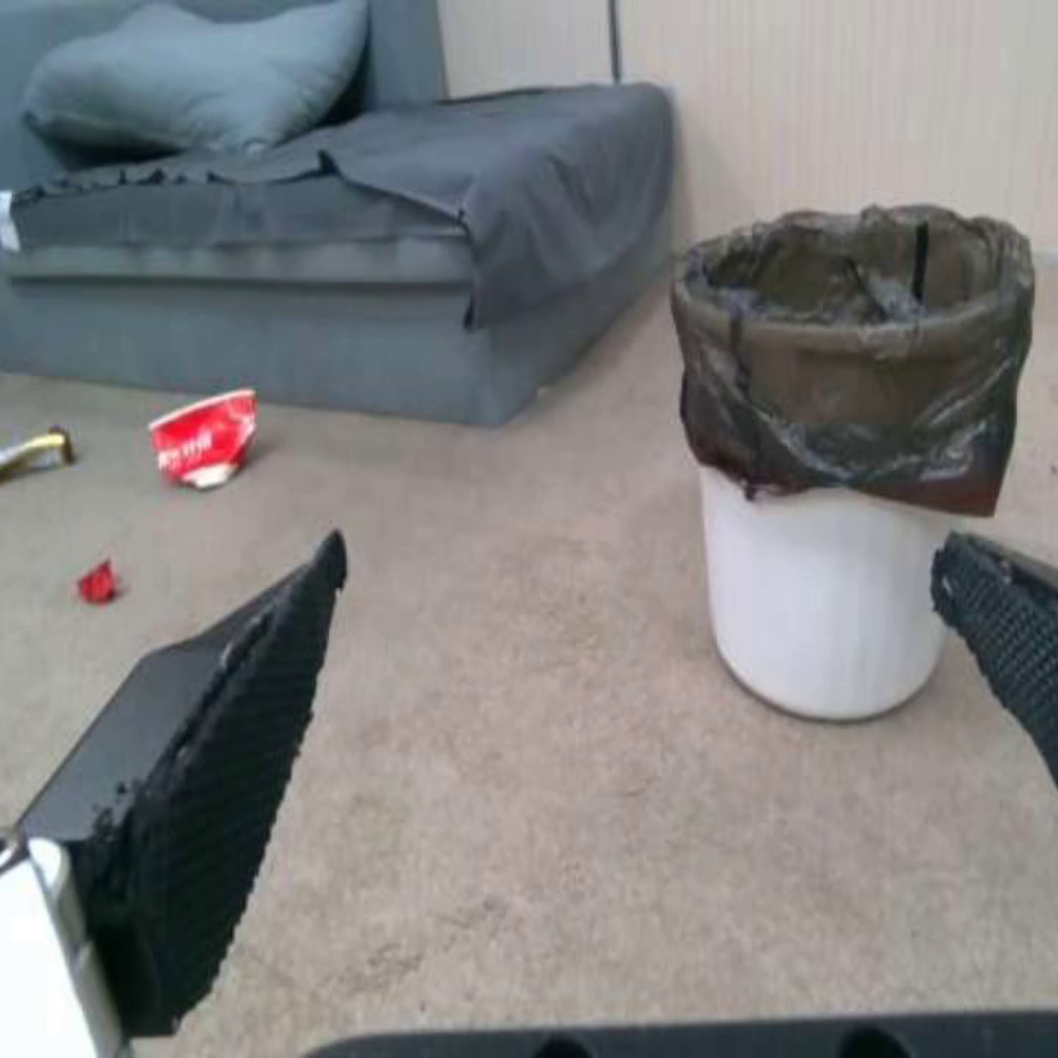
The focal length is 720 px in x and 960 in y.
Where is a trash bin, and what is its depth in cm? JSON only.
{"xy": [853, 347], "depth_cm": 48.1}
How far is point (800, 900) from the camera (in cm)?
48.9
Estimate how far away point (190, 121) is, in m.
1.472
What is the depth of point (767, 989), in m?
0.446
